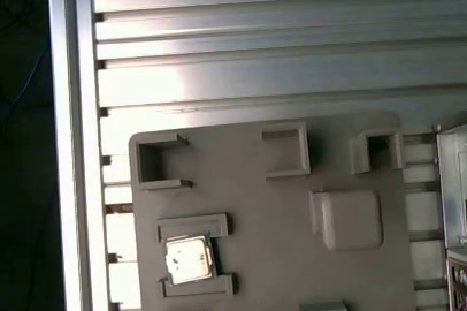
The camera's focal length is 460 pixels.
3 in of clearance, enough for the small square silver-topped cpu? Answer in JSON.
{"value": true}
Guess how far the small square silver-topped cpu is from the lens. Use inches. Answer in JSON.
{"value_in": 13.7}
